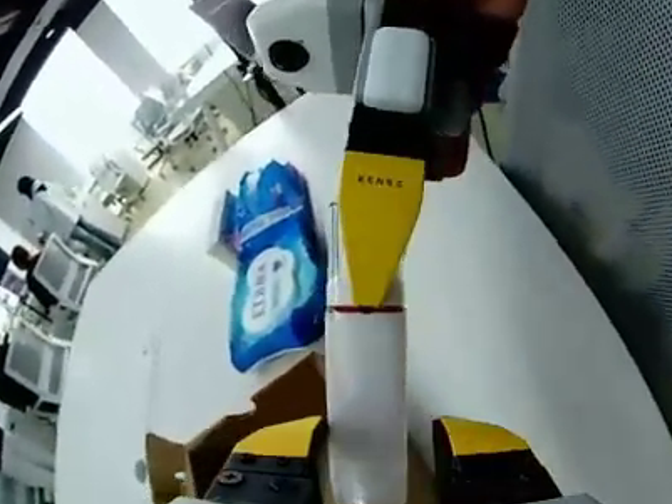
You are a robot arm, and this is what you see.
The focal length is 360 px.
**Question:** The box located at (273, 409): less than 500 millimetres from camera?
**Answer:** yes

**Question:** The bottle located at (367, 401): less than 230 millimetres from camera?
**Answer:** yes

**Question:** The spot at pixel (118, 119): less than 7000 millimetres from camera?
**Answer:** yes

